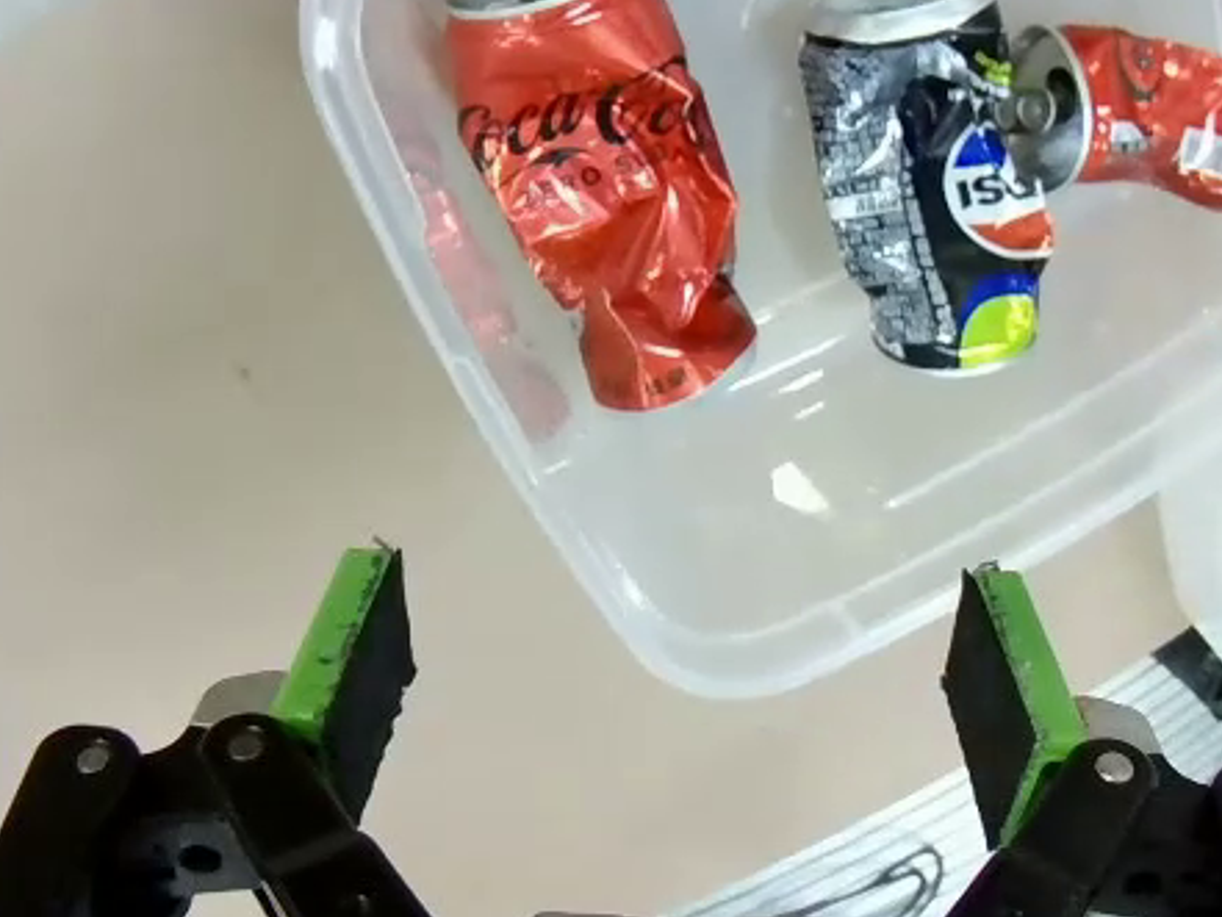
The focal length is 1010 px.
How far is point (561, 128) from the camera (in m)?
0.236
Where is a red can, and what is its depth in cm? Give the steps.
Location: (583, 114)
Endpoints: (507, 219), (716, 138)
Size in pixels = √((716 - 507)² + (219 - 138)²) = 224 px
Actual size ≈ 5.6 cm
Distance = focal length · actual size / size in pixels = 1010 · 5.6 / 224 = 25.2 cm
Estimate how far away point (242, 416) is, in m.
0.416
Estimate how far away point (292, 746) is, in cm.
9.7
